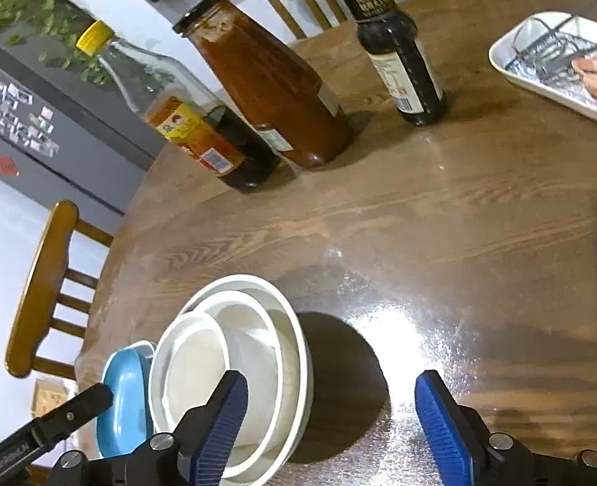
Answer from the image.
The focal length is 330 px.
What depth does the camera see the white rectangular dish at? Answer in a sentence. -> By my estimate, the white rectangular dish is 0.167m from the camera.
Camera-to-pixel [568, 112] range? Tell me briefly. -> Along the camera's viewing axis, pixel [568, 112] is 0.186m out.
